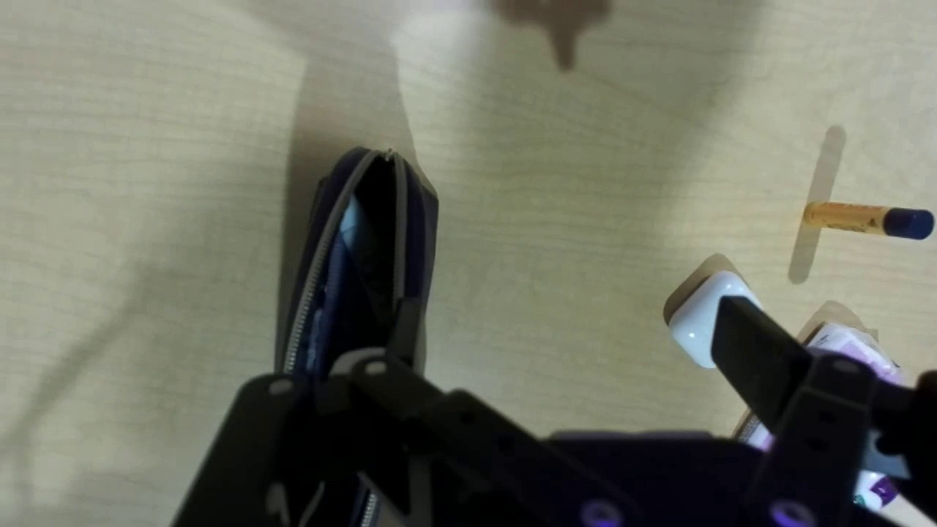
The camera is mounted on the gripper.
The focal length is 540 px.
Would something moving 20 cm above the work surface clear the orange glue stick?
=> yes
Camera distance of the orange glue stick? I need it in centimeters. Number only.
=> 27.1
